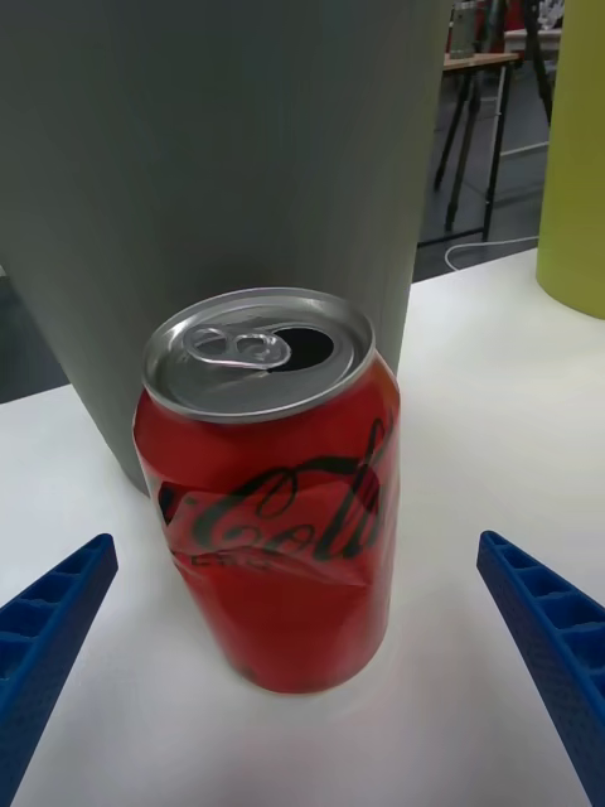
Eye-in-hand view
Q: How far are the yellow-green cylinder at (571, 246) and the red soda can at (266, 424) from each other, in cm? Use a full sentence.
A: The segment joining the yellow-green cylinder at (571, 246) and the red soda can at (266, 424) has a length of 33.0 cm.
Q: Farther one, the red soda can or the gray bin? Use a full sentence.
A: Comparing the red soda can with the gray bin, the object at greater depth is the gray bin.
